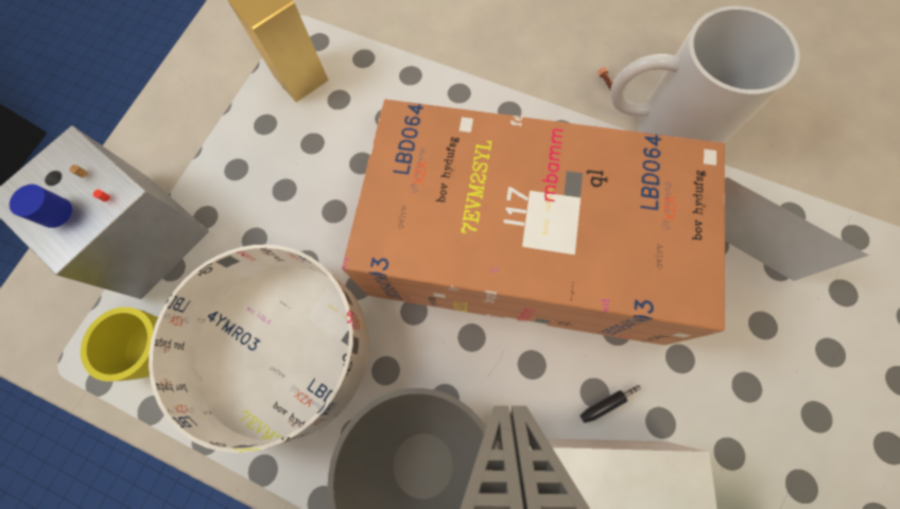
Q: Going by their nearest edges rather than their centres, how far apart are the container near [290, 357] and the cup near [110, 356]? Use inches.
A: 0.4 in.
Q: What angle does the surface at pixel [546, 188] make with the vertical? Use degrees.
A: 90°.
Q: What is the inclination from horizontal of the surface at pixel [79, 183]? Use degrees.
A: 0°.
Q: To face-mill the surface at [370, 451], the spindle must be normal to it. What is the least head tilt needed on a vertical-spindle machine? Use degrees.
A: 57°.
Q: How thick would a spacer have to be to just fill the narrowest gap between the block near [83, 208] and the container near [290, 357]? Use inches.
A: 2.0 in.
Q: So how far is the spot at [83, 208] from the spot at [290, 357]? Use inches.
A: 6.6 in.
